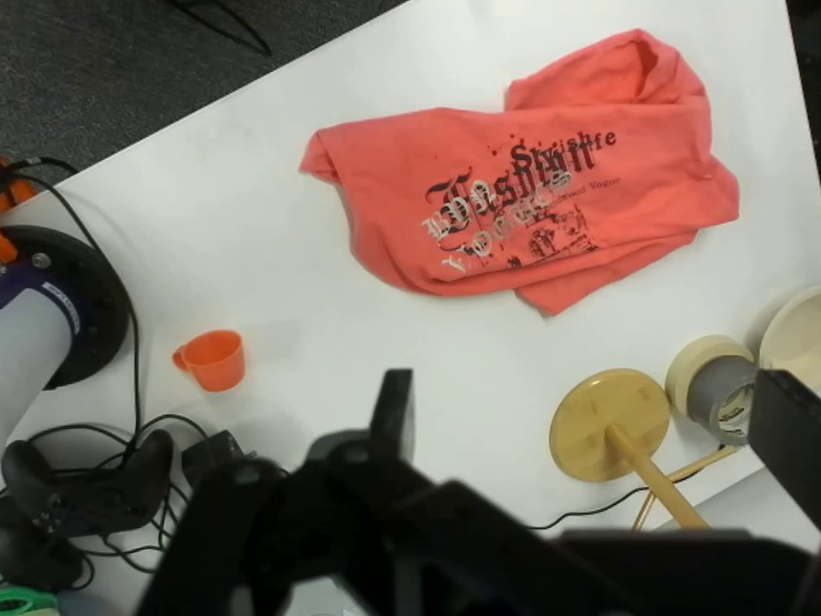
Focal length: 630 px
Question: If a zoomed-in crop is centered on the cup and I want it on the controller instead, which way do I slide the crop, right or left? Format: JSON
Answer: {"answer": "left"}

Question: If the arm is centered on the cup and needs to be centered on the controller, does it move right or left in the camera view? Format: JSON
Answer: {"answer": "left"}

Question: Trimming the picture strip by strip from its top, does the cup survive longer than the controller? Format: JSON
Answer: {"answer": "no"}

